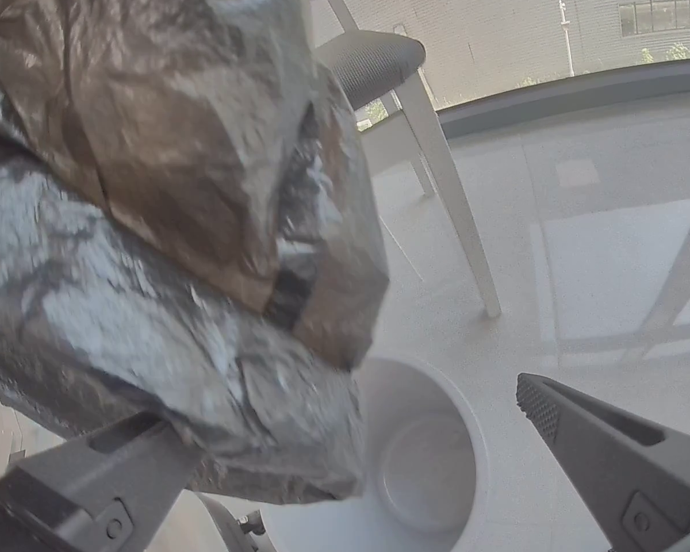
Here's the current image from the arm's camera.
the spot at 558,83 distance from lens (millimeters)	586
the spot at 586,233 distance from viewpoint (millimeters)	442
distant one of the spot at 418,184, the spot at 558,253	spot at 418,184
distance from camera to the spot at 592,157 (millimeters)	496
depth at the spot at 399,192 (millimeters)	787
